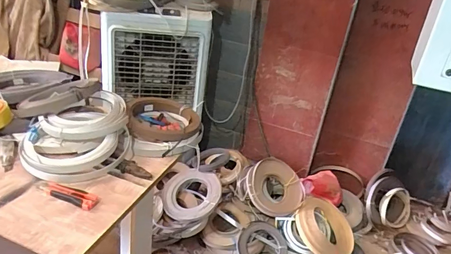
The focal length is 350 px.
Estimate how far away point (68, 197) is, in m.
0.753
